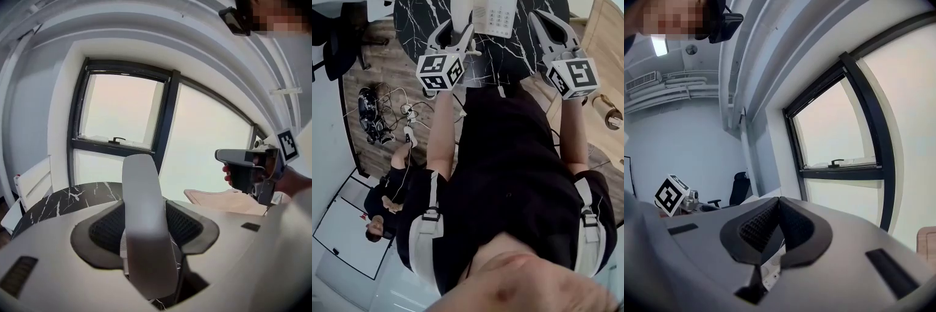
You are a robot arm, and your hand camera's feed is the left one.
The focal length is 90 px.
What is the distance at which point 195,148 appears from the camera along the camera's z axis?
107.7cm

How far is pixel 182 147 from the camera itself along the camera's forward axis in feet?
3.398

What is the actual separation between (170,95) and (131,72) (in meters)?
0.429

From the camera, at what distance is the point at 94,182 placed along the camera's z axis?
52.4 centimetres

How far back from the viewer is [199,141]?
3.504 feet

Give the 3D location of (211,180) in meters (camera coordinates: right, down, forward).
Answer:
(0.839, 0.367, 1.265)

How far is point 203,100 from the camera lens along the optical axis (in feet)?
3.155

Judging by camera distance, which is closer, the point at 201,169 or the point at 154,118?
the point at 154,118

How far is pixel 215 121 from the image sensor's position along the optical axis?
1.059m

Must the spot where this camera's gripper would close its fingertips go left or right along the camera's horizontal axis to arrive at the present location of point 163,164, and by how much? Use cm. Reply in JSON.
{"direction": "right", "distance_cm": 8.2}

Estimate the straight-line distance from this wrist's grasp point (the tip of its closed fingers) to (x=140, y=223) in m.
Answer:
0.035

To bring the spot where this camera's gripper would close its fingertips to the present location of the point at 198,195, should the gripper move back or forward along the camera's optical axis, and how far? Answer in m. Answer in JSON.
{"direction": "forward", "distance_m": 0.546}

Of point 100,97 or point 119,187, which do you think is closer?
point 119,187

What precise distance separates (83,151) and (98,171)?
27.5cm

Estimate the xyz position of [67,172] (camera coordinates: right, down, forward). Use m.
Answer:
(-0.916, 0.174, 0.711)

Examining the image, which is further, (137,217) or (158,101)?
(158,101)

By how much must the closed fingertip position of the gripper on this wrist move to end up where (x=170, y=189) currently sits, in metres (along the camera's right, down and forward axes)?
(0.189, 0.369, 1.023)

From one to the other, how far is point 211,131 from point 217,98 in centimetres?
43.8

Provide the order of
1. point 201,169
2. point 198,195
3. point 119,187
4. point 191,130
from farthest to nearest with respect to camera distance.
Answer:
point 201,169
point 191,130
point 198,195
point 119,187

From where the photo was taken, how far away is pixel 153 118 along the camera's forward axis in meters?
0.908

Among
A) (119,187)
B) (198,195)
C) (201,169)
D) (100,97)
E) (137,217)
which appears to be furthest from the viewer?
(201,169)

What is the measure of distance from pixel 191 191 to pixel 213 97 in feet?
3.701

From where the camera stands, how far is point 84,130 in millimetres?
771

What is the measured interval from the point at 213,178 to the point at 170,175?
0.725 metres

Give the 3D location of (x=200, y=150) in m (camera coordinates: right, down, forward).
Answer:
(0.557, -0.071, 1.097)

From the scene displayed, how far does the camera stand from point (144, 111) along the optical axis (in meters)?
0.871

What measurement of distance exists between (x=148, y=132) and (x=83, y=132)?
69.4 cm
